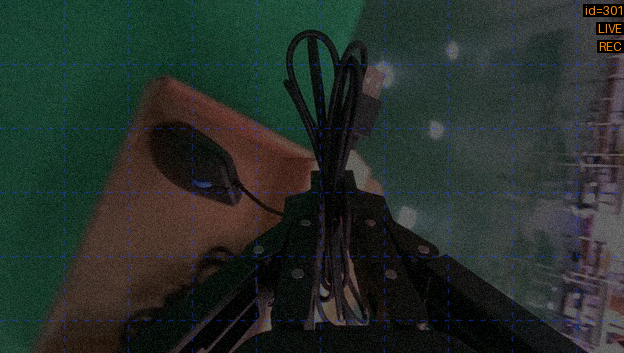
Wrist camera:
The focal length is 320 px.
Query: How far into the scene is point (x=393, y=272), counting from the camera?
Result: 8.9 cm
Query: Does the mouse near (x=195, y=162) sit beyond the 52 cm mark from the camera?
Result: no
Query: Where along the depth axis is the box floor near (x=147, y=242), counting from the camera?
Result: 29.4 cm
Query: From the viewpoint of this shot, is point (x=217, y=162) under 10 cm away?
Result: no
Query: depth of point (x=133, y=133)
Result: 27.8 cm
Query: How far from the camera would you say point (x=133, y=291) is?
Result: 28.8 cm
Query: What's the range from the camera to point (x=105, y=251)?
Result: 27.1 cm
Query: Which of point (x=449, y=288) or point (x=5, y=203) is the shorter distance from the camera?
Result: point (x=449, y=288)
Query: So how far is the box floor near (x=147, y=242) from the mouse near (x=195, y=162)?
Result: 9.2 cm
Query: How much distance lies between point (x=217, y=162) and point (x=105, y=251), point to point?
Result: 12.3 cm
